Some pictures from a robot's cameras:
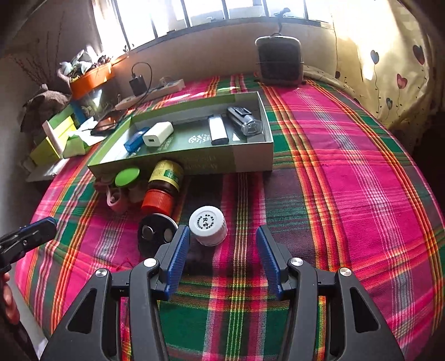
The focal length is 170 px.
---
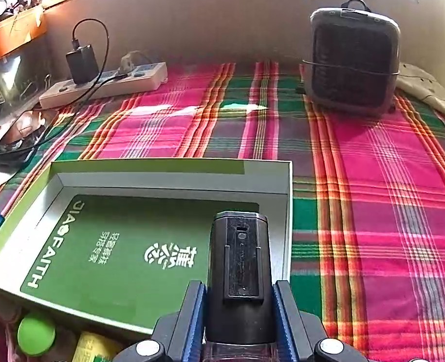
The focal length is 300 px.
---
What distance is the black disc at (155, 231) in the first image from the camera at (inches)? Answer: The depth is 4.8 in.
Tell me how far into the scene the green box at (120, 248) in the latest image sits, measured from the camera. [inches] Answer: I'd estimate 8.9 in.
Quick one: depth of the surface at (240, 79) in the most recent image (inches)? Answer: Its depth is about 18.4 in.
